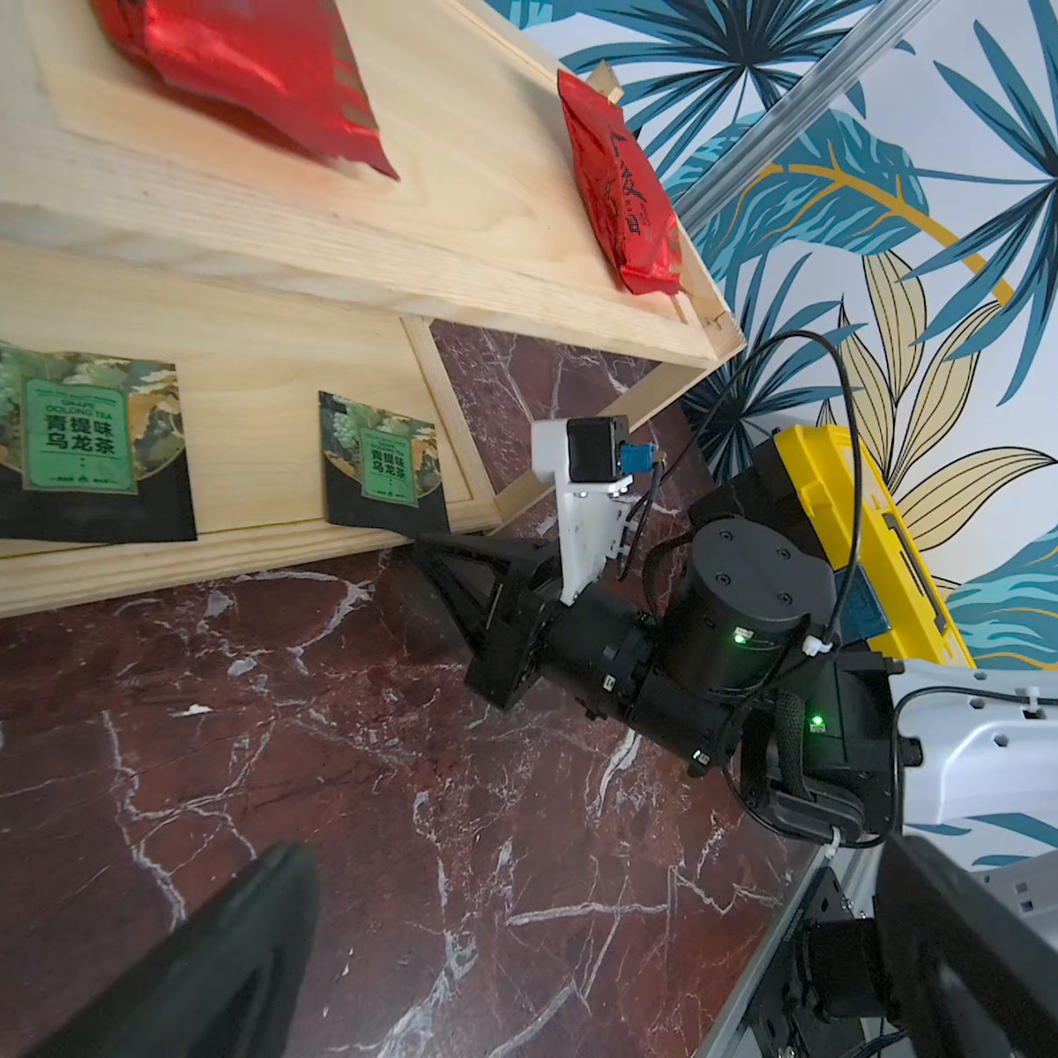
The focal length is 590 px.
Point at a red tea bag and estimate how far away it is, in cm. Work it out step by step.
Position in the image: (624, 196)
Opposite edges: (582, 197), (650, 168)
Size in the image = √((650 - 582)² + (197 - 168)²) = 74 px
Physical size ≈ 3.5 cm
Depth = focal length × physical size / size in the image = 590 × 3.5 / 74 = 27.9 cm
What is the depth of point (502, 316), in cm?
19.1
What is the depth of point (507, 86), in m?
0.274
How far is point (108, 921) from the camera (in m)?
0.223
